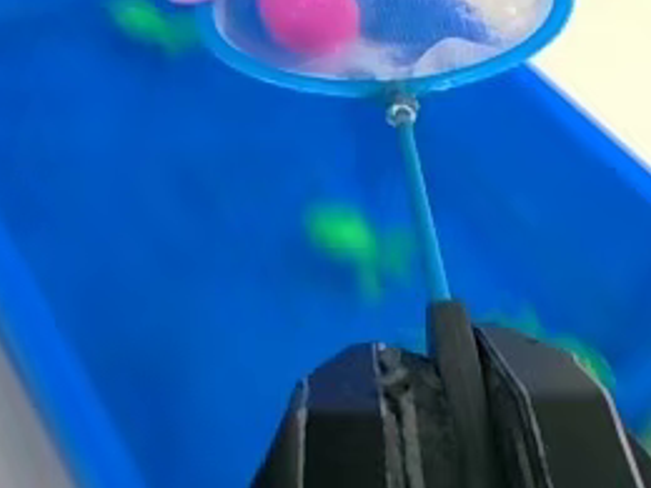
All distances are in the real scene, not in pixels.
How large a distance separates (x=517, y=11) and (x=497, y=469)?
0.146 m

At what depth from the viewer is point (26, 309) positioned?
0.771 ft

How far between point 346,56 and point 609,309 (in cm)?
14.9

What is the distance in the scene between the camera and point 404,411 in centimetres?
7.4

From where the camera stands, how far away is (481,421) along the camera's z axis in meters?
0.074

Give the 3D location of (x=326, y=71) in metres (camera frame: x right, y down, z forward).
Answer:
(0.000, -0.034, 0.194)

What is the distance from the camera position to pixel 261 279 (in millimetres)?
311

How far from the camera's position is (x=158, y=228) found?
32.3 cm

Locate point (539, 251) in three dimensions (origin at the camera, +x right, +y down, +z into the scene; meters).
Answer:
(0.071, 0.003, 0.324)

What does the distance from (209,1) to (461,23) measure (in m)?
0.052

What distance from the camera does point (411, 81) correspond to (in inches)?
7.52

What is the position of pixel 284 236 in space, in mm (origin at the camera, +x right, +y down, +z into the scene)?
(-13, -2, 324)

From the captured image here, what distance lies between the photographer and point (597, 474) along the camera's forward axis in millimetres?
65

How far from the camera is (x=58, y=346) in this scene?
0.228 m

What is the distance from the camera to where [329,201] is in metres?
0.337
